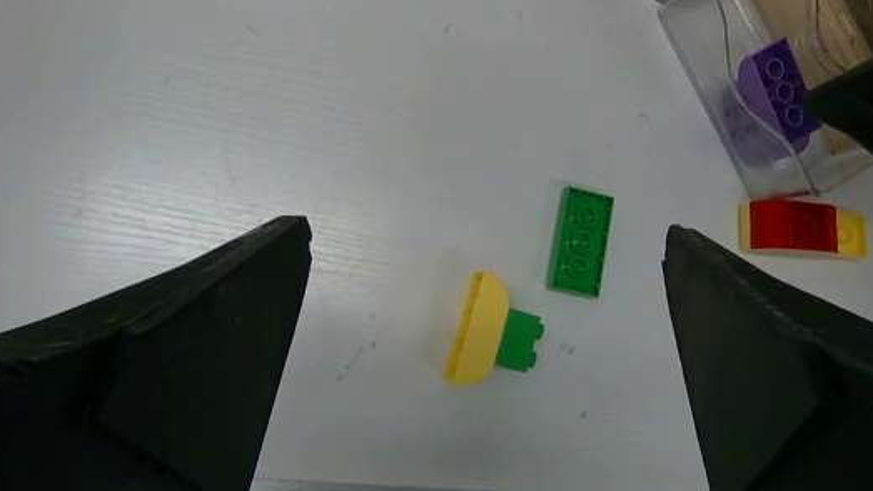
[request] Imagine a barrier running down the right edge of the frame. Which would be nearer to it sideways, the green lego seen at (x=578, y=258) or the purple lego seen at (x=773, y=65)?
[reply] the purple lego
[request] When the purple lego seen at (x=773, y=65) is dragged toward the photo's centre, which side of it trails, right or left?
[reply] right
